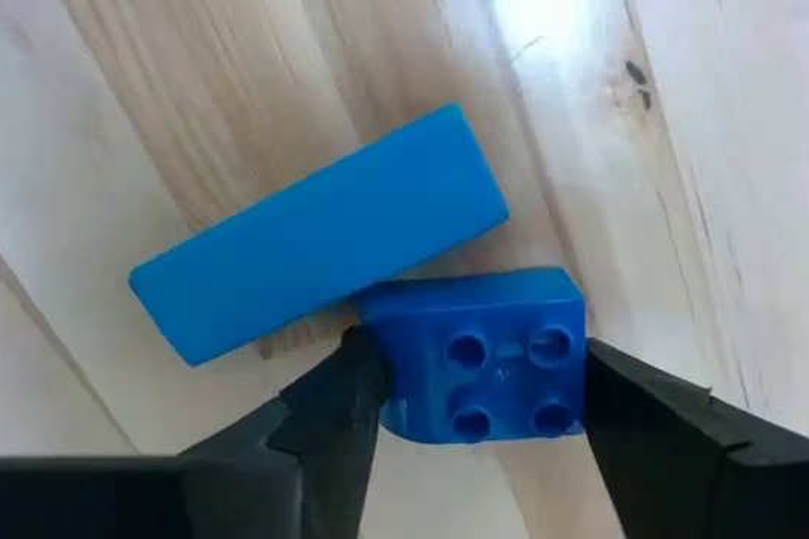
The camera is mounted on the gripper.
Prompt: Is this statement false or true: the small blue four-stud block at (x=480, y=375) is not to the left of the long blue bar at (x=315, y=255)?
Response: True.

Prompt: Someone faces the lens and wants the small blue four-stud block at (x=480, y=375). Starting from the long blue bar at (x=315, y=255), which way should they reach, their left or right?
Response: Left.

